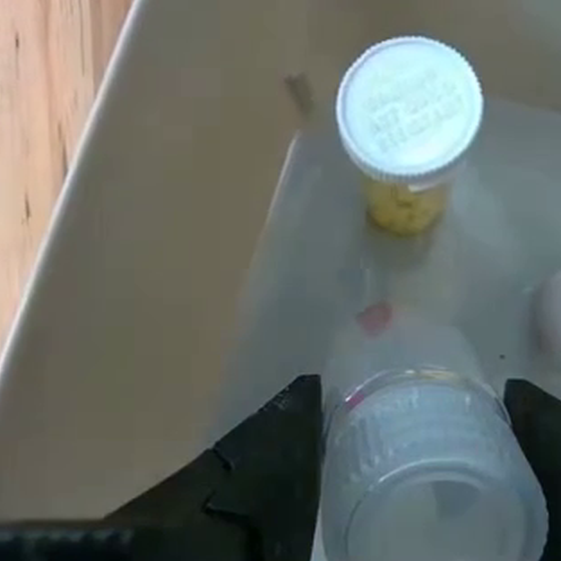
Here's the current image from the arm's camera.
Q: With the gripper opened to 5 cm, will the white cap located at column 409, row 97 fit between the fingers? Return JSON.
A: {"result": true}
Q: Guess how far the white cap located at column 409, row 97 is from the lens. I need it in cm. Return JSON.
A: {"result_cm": 10.3}
